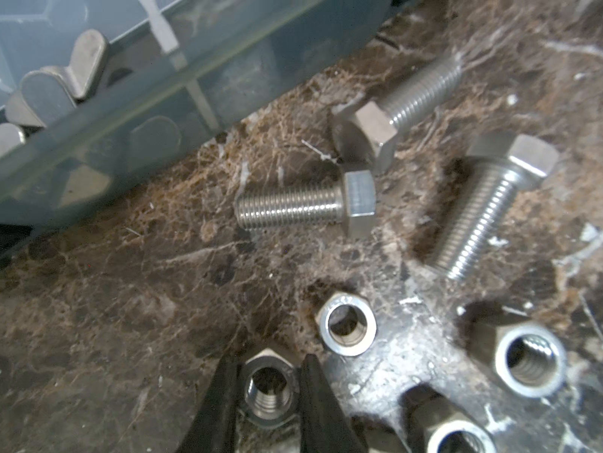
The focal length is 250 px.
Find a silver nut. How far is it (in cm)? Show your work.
Location: (508, 331)
Edges: (500, 383), (536, 323)
Span in pixels = sqrt((536 - 500)**2 + (383 - 323)**2) = 70 px
Real span ~ 2.3 cm
Depth = focal length * real span / span in pixels = 250 * 2.3 / 70 = 8.2 cm
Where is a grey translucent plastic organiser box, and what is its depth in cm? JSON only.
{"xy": [254, 46], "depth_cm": 7.1}
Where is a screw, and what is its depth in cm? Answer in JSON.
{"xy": [513, 161], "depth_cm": 8.3}
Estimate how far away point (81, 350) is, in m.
0.110
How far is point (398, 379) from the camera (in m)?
0.101
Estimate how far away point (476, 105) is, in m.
0.108
